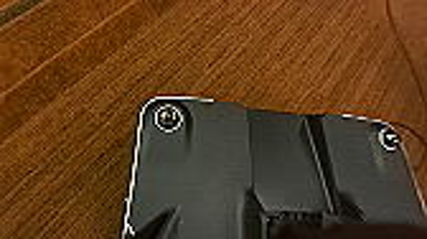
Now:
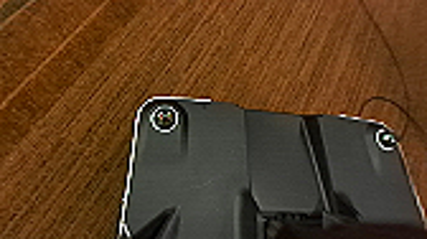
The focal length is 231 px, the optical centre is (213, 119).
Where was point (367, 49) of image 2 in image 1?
[393, 75]
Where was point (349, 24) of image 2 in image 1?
[378, 47]
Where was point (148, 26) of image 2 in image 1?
[181, 19]
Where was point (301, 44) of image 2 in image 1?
[326, 59]
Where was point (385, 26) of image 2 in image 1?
[415, 55]
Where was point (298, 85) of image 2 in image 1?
[318, 97]
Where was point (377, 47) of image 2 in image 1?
[404, 74]
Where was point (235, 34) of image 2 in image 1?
[263, 39]
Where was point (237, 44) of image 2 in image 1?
[264, 49]
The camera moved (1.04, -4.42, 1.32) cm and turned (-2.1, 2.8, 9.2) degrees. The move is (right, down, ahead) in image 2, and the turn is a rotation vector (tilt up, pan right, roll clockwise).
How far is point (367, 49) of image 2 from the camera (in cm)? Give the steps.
Same point in image 1: (393, 75)
Lens distortion: small
With the camera's turn undone = (393, 75) rotated by (2.1, -2.8, -9.2) degrees = (368, 41)
Disparity in y = 41 − 49 = -8 px, too small to triangulate
Estimated depth ≈ 110.1 cm
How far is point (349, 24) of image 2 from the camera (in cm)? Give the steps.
Same point in image 1: (378, 47)
Lens distortion: small
With the camera's turn undone = (378, 47) rotated by (2.1, -2.8, -9.2) degrees = (350, 16)
Disparity in y = 16 − 24 = -8 px, too small to triangulate
Estimated depth ≈ 111.8 cm
